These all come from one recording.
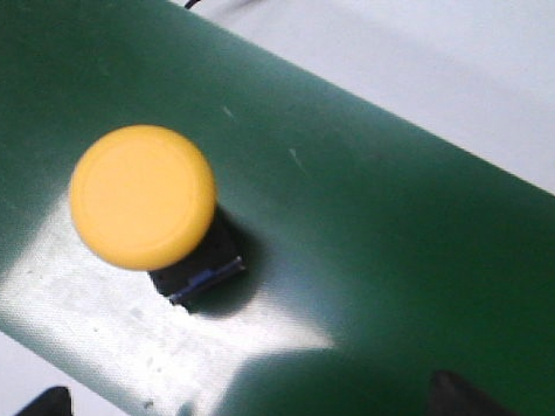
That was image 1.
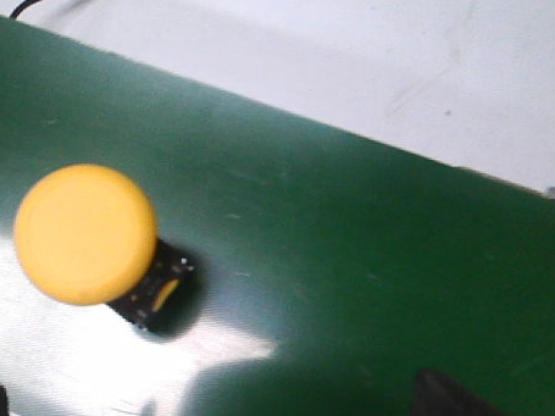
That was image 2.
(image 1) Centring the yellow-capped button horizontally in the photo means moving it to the right.
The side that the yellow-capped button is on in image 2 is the left.
